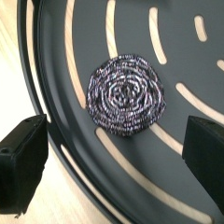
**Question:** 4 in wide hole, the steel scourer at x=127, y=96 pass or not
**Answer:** Yes

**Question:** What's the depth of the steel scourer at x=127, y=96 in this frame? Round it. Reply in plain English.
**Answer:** Relative to the camera, the steel scourer at x=127, y=96 sits at a depth of 14 cm.

